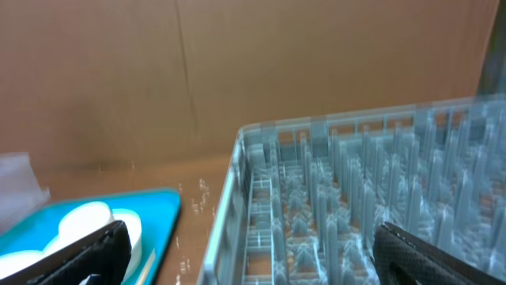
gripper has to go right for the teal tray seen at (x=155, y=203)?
No
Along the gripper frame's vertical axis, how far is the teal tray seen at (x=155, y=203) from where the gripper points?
Down by 23.5 centimeters
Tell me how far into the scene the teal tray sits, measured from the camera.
48.2 centimeters
